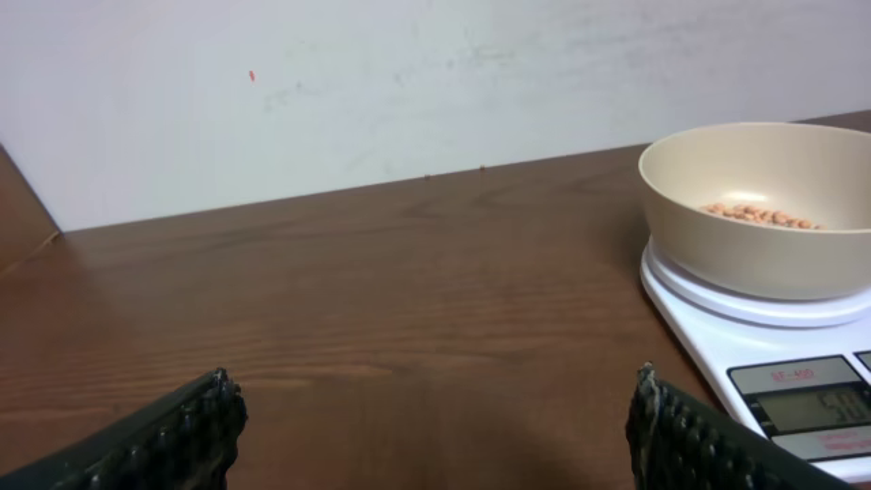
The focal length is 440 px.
What lateral offset separates the bowl near (791, 169) from the gripper's fingertips (centimetres)? Return JSON. Use signs: + is left.
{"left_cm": -27.2}
How much more must the gripper move forward for its fingers to be level with the bowl near (791, 169) (centimetres)? Return JSON.
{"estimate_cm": 25.9}
For the next grasp on the scale near (779, 351), shift left or shift right? Return JSON.
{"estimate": "right"}
Still short of the scale near (779, 351) after the jaws advance 9cm straight ahead? Return JSON.
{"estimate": true}
